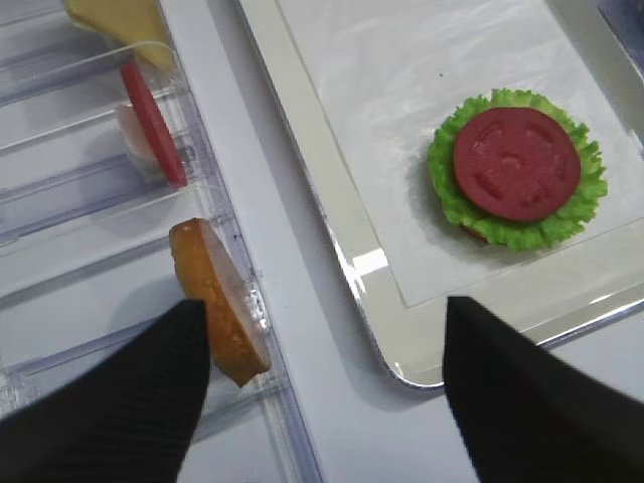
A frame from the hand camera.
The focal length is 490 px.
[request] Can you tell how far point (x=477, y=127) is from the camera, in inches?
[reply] roughly 13.1 in
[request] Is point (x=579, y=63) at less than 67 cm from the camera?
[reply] yes
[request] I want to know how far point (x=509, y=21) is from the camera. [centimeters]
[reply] roughly 39.4 cm
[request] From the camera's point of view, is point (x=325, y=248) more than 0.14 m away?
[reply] yes
